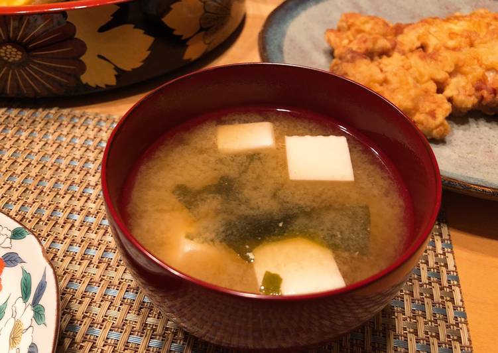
For the bowl rim at (254, 296) versus the tofu cube at (298, 265), the deeper object is the tofu cube.
Taking its longest dimension, the miso soup measures about 4in.
Lengthwise, the bowl rim at (254, 296) comes in at around 4in.
